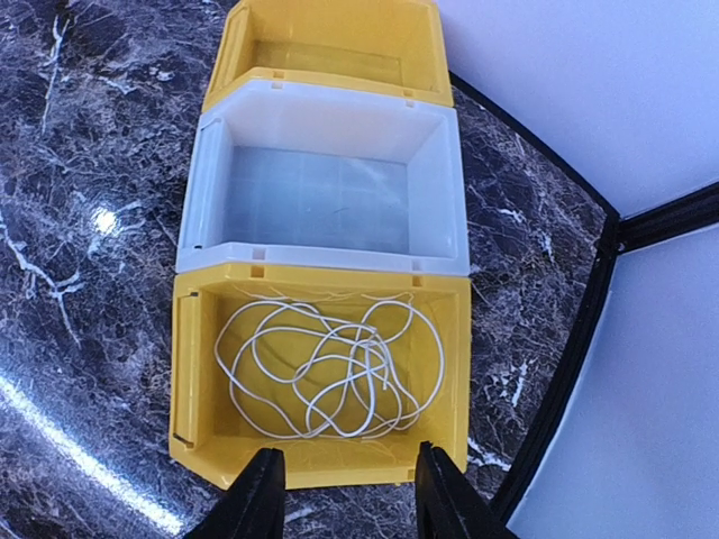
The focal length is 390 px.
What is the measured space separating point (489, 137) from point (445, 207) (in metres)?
0.160

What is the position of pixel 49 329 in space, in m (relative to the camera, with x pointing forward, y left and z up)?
(0.232, 0.230, -0.045)

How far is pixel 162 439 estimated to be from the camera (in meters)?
0.237

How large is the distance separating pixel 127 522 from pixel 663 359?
0.479m

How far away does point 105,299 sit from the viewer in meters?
0.248

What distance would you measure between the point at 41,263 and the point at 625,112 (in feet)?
1.770

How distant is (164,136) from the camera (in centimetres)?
28.1

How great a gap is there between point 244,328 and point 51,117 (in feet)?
0.884

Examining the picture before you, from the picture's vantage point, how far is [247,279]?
7.71 inches

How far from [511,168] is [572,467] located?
0.300 meters

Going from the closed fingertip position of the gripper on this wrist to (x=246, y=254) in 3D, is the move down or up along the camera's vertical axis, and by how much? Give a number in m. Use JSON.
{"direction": "up", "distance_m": 0.060}

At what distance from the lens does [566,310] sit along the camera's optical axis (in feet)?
1.078

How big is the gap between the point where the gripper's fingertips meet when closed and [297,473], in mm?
109

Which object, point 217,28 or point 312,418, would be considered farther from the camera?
point 217,28

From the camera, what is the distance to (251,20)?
0.277 metres

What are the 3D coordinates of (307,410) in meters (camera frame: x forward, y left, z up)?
(0.256, 0.029, -0.098)

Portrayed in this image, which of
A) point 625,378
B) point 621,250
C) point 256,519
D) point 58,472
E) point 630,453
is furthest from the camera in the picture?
point 621,250

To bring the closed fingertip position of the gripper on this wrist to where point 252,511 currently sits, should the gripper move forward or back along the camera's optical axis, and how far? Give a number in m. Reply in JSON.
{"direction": "back", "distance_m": 0.027}

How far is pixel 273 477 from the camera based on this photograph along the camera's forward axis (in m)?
0.083

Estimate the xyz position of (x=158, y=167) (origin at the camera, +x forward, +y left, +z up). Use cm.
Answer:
(27.5, 15.2, 8.2)

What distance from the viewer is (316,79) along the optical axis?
0.751 feet

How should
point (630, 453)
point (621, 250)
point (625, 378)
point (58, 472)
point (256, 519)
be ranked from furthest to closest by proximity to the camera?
point (621, 250)
point (625, 378)
point (630, 453)
point (58, 472)
point (256, 519)

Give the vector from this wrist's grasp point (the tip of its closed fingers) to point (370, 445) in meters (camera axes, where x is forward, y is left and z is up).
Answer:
(0.138, -0.013, -0.061)

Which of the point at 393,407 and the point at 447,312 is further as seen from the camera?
the point at 393,407

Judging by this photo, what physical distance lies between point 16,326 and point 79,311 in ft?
0.212

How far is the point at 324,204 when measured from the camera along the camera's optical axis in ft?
0.966

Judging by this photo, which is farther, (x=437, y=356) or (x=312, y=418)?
(x=312, y=418)
